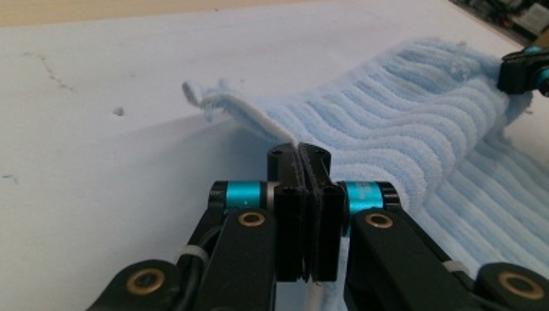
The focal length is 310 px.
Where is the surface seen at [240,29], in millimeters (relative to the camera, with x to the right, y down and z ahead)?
(-30, -108, 265)

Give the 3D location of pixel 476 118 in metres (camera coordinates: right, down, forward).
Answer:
(0.130, -0.024, 0.203)

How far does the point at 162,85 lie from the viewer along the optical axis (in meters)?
0.195

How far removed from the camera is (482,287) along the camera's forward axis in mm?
57

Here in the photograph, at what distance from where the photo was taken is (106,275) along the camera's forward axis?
0.118m

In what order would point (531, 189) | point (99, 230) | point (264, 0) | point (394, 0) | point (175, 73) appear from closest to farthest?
point (99, 230), point (175, 73), point (531, 189), point (264, 0), point (394, 0)

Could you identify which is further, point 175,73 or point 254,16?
point 254,16

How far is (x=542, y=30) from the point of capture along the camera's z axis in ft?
8.267

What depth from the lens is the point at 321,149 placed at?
0.101 metres

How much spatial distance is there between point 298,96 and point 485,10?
3514 mm

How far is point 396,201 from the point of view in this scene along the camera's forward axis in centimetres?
8.4

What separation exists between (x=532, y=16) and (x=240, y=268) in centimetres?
351.5

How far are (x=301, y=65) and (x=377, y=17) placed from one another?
0.576 feet

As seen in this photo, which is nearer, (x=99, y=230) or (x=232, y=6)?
(x=99, y=230)

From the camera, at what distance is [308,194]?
8.4 centimetres

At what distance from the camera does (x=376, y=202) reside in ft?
0.271

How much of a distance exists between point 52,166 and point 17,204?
0.021 m

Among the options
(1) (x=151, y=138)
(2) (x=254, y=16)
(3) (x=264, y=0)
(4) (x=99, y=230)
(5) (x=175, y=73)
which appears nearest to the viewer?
(4) (x=99, y=230)

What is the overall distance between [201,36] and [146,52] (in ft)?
0.161

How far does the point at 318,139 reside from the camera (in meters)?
0.184

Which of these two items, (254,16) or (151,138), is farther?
(254,16)

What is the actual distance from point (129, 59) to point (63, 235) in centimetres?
12.5

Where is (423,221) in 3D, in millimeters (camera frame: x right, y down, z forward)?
(87, 38, 183)
